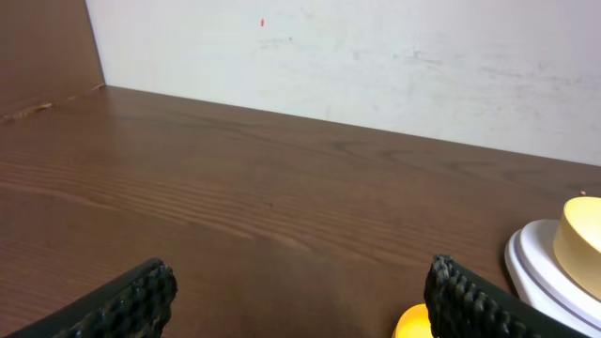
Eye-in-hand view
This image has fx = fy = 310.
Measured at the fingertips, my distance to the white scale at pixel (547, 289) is 291 mm.
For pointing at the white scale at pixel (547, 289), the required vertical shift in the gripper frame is down.
